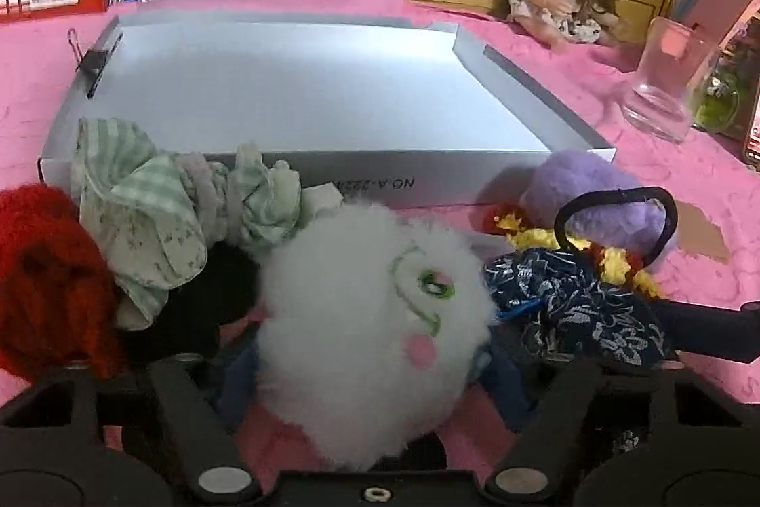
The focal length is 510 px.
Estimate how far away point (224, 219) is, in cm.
17.1
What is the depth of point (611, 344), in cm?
15.5
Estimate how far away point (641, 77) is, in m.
0.436
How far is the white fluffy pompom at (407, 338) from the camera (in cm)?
14.2
